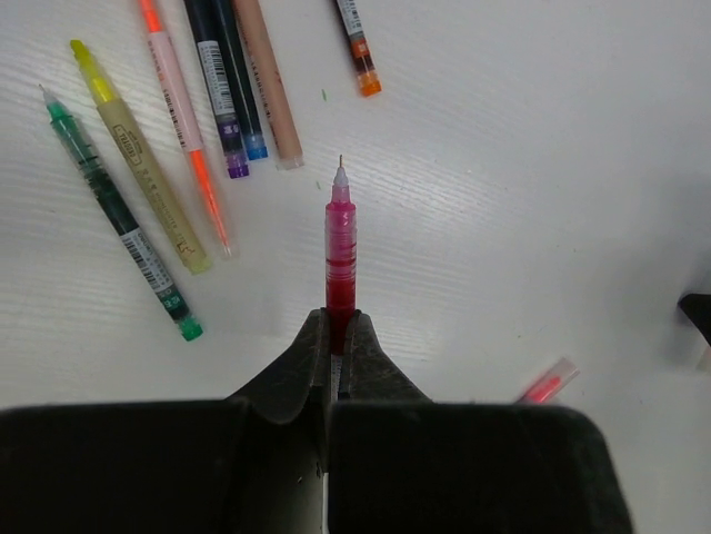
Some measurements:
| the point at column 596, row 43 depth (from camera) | 25 cm |
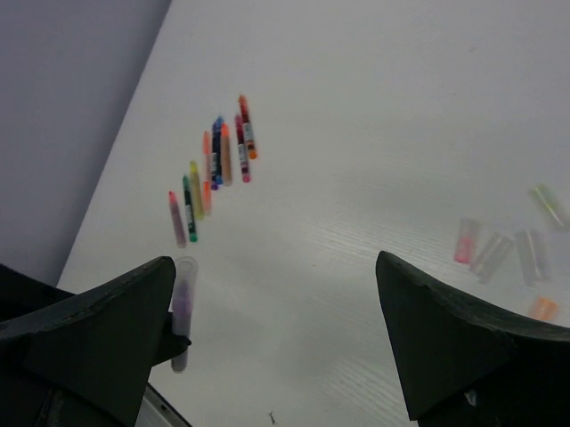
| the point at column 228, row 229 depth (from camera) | 48 cm |
